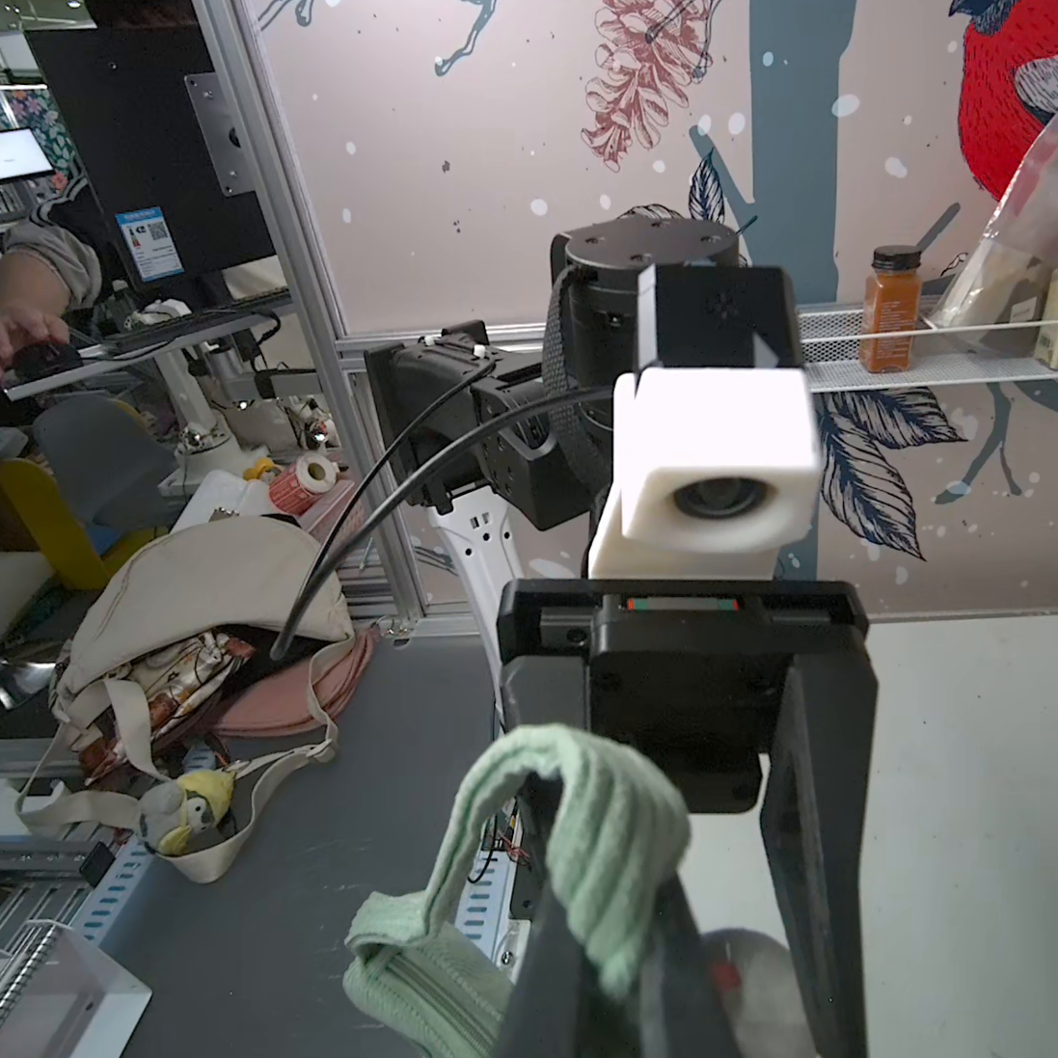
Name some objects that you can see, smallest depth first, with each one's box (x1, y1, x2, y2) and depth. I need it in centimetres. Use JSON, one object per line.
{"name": "yellow plush toy", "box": [140, 770, 234, 856], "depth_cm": 64.4}
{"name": "computer monitor", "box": [25, 26, 274, 285], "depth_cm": 66.6}
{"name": "pink pouch", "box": [215, 625, 379, 738], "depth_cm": 76.9}
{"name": "beige tote bag", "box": [22, 516, 355, 882], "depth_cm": 78.7}
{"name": "tape roll", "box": [269, 455, 338, 517], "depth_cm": 102.3}

